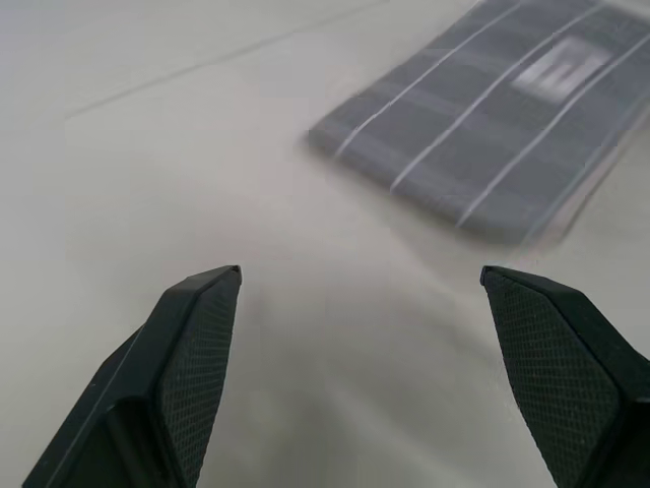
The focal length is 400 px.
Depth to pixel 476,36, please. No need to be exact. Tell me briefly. Somewhere near 11 in.
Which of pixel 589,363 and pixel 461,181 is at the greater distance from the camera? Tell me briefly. Looks like pixel 461,181.
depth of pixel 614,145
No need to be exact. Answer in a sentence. That's 8 in.
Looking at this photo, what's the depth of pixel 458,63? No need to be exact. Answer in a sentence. Its depth is about 10 in.
